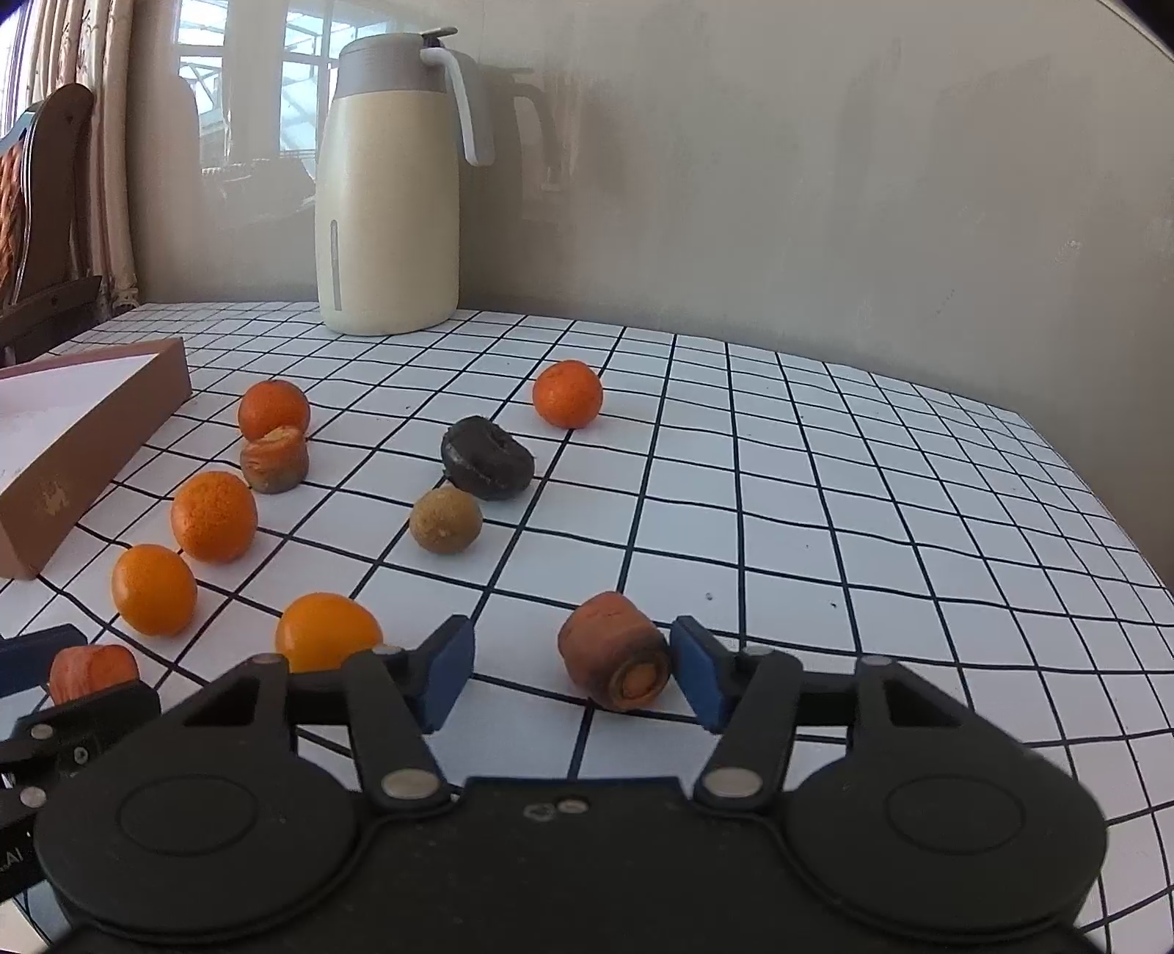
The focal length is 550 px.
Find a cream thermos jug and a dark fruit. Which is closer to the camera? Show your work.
Cream thermos jug: pixel (389, 197), depth ≈ 37.5 cm
Dark fruit: pixel (483, 459), depth ≈ 23.0 cm
Compare the depths: 23.0 < 37.5
Answer: dark fruit
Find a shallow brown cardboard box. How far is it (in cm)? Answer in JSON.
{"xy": [111, 445], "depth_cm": 23.6}
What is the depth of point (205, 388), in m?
0.344
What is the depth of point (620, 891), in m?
0.042
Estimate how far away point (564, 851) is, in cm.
4.7
